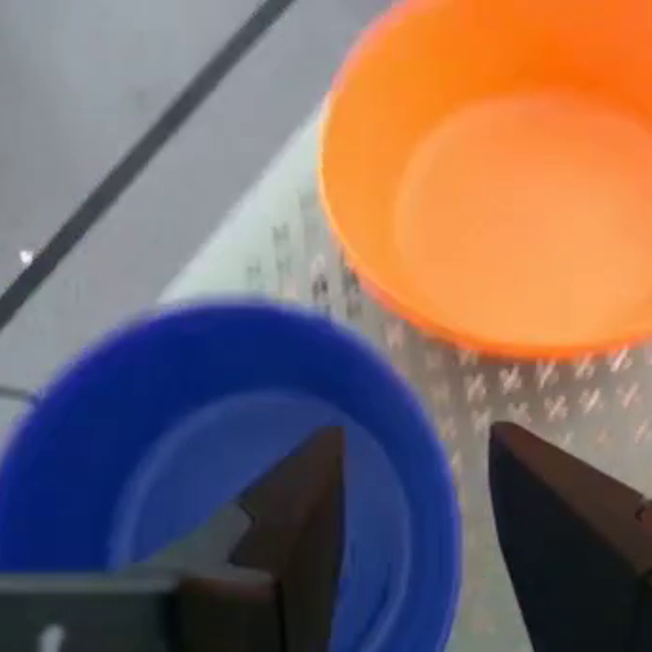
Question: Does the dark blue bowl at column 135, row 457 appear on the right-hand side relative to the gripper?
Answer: nope

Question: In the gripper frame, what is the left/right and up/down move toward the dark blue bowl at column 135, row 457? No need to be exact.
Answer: It's 8 cm to the left and 4 cm down in the gripper's frame.

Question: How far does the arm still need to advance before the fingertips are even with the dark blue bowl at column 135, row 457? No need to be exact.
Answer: I'd say 6 cm.

